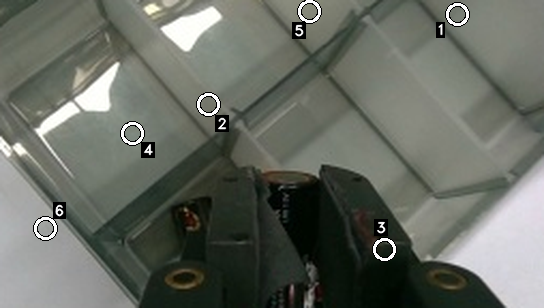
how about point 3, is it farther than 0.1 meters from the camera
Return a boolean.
false

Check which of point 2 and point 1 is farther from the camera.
Point 1 is the farther one.

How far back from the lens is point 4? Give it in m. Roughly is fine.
Somewhere near 0.16 meters.

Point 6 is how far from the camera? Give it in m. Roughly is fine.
Roughly 0.15 meters from the viewpoint.

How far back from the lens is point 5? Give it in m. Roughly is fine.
Point 5 sits about 0.16 meters away.

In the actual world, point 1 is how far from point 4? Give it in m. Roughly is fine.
roughly 0.12 meters

